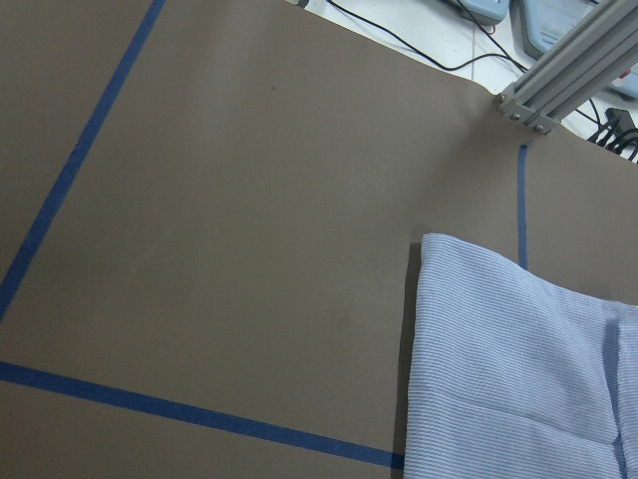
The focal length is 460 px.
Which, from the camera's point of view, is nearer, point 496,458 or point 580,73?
point 496,458

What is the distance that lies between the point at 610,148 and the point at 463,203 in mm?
373

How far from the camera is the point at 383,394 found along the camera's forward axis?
1.136 feet

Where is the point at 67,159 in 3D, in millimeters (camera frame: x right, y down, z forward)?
(-180, -59, 330)

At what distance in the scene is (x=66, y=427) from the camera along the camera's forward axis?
27.0 centimetres

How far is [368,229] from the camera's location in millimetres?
400

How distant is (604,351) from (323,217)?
0.296 meters

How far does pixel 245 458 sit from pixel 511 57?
0.739 m

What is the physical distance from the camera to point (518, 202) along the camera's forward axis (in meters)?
0.480

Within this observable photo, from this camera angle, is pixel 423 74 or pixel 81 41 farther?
pixel 423 74

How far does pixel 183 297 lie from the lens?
32.2cm

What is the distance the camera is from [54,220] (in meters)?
0.311

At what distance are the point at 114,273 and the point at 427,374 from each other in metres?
0.241

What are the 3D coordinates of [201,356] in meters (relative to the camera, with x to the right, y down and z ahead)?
(-0.079, 0.077, 0.311)

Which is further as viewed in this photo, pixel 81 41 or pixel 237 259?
pixel 81 41

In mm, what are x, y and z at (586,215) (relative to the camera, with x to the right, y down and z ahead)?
(294, -30, 509)

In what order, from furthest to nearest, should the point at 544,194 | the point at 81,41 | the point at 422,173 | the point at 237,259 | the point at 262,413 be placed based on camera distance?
the point at 544,194 → the point at 422,173 → the point at 81,41 → the point at 237,259 → the point at 262,413

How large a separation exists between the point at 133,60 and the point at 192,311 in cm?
21.7

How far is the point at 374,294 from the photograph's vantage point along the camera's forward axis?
0.377 m

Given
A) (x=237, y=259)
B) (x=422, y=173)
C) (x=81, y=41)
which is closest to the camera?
(x=237, y=259)

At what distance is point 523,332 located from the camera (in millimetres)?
409

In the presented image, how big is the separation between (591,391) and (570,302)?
0.081 meters

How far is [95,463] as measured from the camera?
0.879 feet
